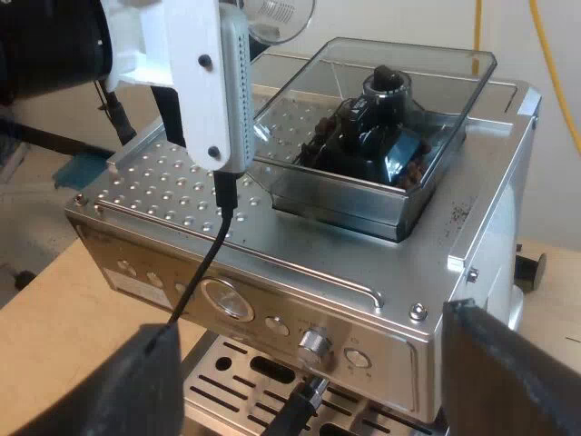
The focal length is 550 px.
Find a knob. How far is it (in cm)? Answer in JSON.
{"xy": [315, 345], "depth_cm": 36.6}
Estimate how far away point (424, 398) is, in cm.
35.3
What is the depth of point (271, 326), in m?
0.394
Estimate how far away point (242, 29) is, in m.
0.254
